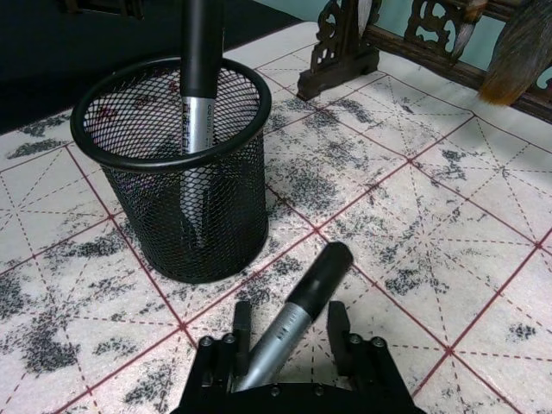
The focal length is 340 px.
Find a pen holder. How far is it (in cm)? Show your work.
Pixel: (127, 121)
Opposite edges: (166, 275), (172, 58)
Apparent size = sqrt((172 - 166)**2 + (275 - 58)**2) = 217 px
True size ~ 12.2 cm
Distance = focal length * true size / apparent size = 340 * 12.2 / 217 = 19.1 cm
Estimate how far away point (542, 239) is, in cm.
21.4
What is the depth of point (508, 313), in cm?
18.3
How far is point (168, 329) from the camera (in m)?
0.18
